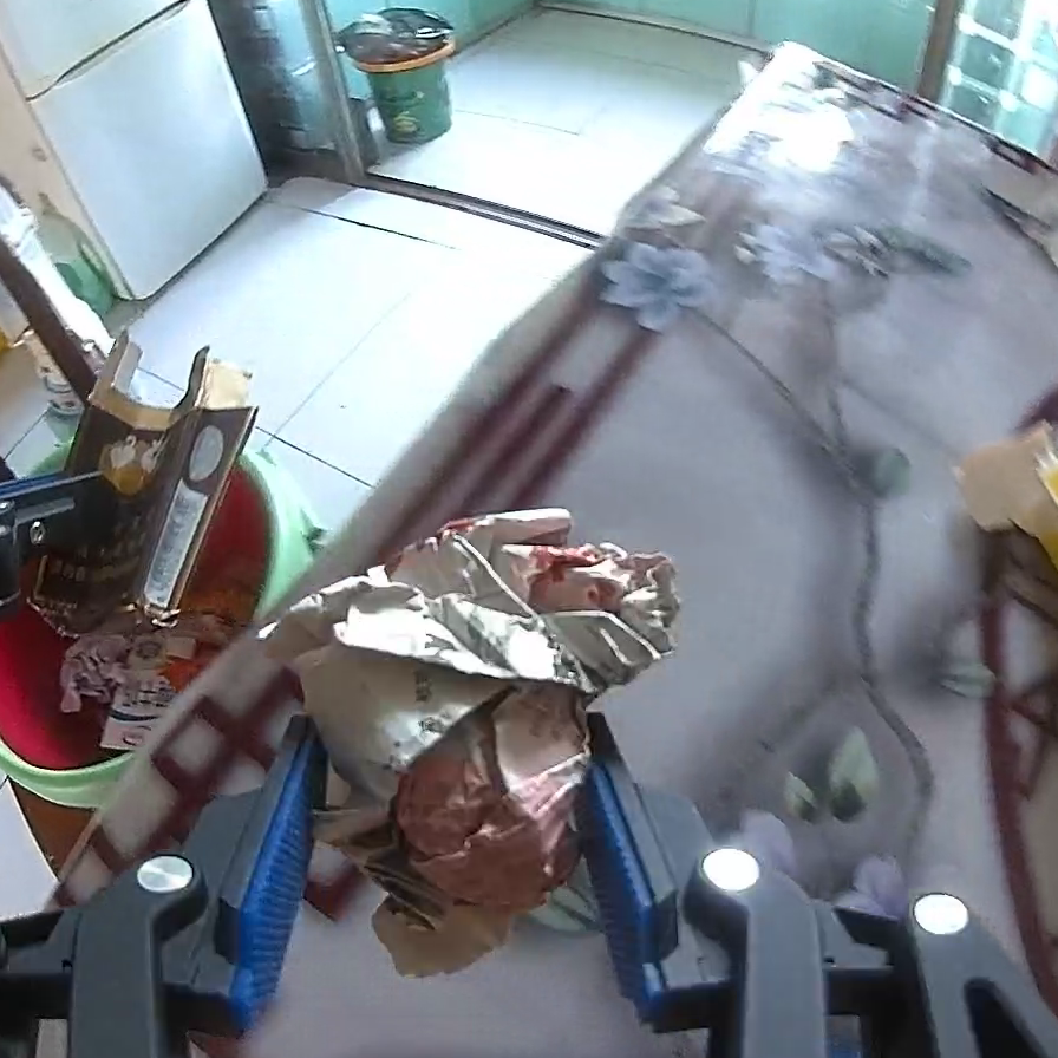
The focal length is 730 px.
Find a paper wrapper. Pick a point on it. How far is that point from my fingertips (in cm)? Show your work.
Where the fingertips would meet: pixel (455, 750), depth ≈ 12.9 cm
Paper wrapper: pixel (450, 670), depth ≈ 11.0 cm
Forward = object depth - fingertip depth = 11.0 - 12.9 = -1.9 cm
Right of the fingertips ≈ -0.1 cm
Down from the fingertips ≈ -1.8 cm
Total distance = √(forward² + right² + down²) = √((-1.9)² + (-0.1)² + (-1.8)²) = 2.6 cm
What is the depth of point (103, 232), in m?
1.370
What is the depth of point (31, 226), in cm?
47.5
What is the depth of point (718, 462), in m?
0.286
